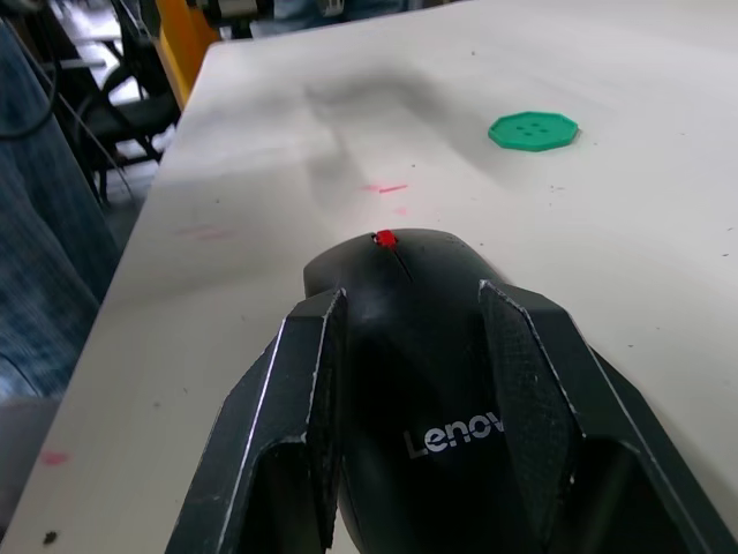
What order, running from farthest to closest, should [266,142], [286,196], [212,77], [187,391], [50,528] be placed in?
[212,77] → [266,142] → [286,196] → [187,391] → [50,528]

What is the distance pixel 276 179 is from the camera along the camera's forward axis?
262mm

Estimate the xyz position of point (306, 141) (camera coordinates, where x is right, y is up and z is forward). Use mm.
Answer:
(-43, 88, 301)

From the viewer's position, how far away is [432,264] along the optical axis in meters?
0.135

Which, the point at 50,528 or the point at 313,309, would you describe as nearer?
the point at 313,309

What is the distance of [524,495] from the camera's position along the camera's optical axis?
7.3 centimetres

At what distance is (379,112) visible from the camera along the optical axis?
1.062 ft

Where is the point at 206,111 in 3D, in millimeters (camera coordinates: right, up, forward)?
(-137, 135, 376)

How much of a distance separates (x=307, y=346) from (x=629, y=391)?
4.7 centimetres

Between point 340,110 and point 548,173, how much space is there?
0.172 metres

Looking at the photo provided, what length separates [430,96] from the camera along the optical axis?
334mm

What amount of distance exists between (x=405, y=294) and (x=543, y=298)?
45mm

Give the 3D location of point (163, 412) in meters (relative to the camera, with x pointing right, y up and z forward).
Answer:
(-0.066, -0.044, 0.142)

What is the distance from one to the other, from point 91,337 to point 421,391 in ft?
0.463

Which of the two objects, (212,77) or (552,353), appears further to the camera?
(212,77)

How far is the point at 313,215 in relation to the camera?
227 millimetres

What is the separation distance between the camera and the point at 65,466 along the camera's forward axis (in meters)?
0.131

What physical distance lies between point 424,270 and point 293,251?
3.47 inches

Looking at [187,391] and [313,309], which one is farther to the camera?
[187,391]

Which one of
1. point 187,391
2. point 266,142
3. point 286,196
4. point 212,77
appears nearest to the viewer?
point 187,391

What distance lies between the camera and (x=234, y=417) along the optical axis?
63 millimetres

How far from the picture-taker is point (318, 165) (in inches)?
10.65
